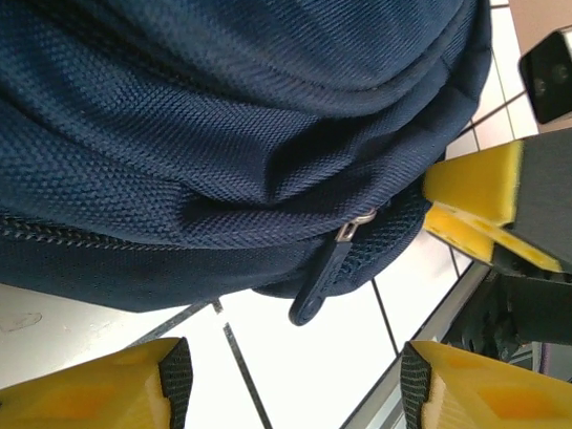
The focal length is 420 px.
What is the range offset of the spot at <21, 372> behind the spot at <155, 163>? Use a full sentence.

Taking the spot at <155, 163> as the reference, the spot at <21, 372> is farther away by 3.8 centimeters.

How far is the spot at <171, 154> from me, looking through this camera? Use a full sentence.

The z-distance from the camera to the spot at <171, 154> is 8.7 centimeters.

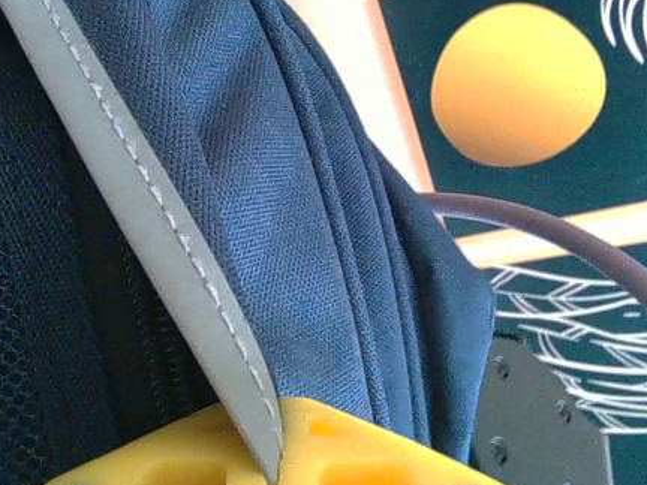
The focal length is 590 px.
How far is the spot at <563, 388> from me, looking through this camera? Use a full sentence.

The z-distance from the camera to the spot at <563, 388> is 20.3 centimeters.

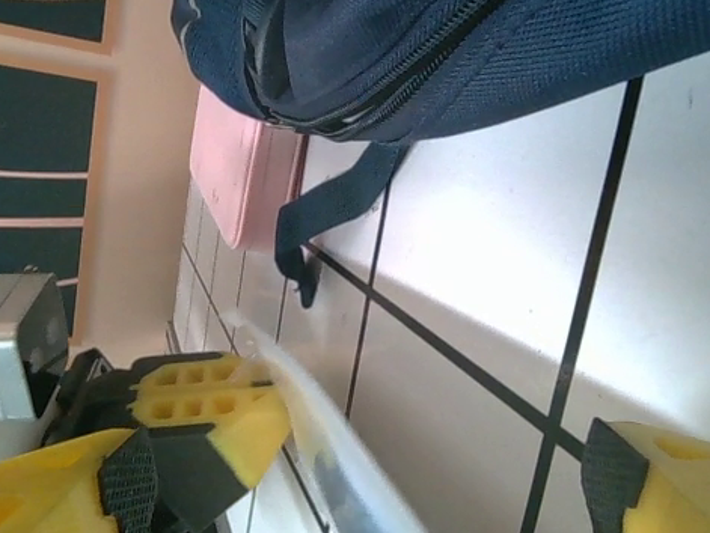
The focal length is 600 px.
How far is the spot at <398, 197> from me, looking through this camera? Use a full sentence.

The z-distance from the camera to the spot at <398, 197> is 20.1 centimeters.

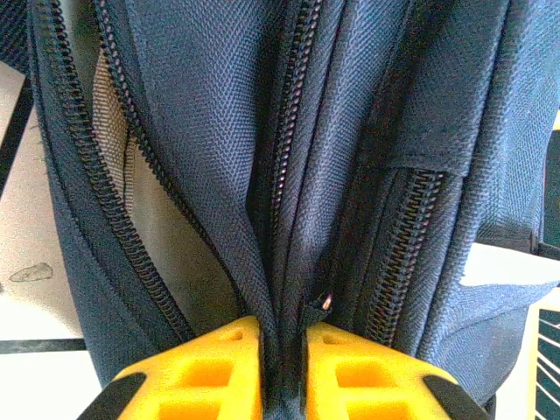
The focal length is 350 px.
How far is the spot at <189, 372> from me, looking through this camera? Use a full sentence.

The z-distance from the camera to the spot at <189, 372> is 7.0 centimeters.

